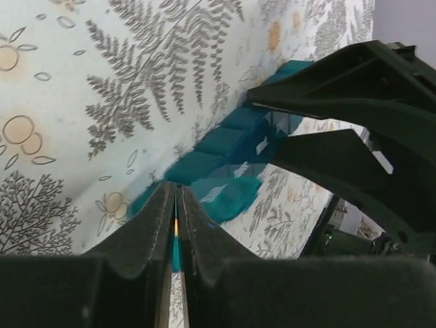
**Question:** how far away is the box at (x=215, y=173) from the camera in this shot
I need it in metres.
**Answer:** 0.192m

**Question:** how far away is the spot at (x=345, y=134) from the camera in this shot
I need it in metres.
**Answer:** 0.279m

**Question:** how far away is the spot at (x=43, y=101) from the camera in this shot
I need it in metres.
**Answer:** 0.126m

